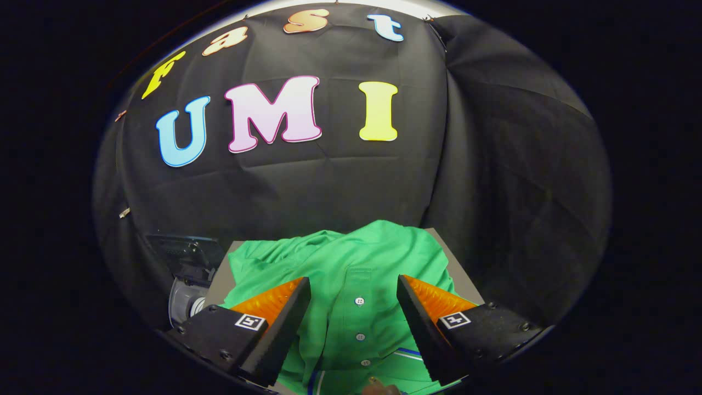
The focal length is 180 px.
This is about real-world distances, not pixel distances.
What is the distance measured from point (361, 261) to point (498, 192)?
2.165 ft

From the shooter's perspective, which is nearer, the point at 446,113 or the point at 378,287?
the point at 378,287

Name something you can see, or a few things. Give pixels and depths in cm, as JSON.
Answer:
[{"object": "green shirt", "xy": [351, 263], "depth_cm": 18.6}]

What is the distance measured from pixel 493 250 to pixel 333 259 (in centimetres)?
75.8

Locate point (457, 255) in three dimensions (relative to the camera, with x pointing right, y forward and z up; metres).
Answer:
(0.523, 0.780, -0.295)

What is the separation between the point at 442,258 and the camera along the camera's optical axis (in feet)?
0.696

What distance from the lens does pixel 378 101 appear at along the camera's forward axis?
23.01 inches

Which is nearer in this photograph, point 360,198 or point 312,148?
point 312,148

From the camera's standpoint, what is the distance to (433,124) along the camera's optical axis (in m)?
0.641

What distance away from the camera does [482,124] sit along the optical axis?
499 millimetres

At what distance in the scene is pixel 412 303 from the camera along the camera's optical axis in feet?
0.316

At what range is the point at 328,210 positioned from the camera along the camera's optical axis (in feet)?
2.488

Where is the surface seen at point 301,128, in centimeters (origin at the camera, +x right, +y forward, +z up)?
(-19.2, 57.0, 31.7)

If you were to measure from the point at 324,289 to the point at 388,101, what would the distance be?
727mm

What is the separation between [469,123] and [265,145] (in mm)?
807

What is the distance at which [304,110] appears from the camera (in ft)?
1.769

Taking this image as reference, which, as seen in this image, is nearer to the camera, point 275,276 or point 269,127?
point 275,276

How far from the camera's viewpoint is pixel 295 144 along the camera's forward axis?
0.594 meters
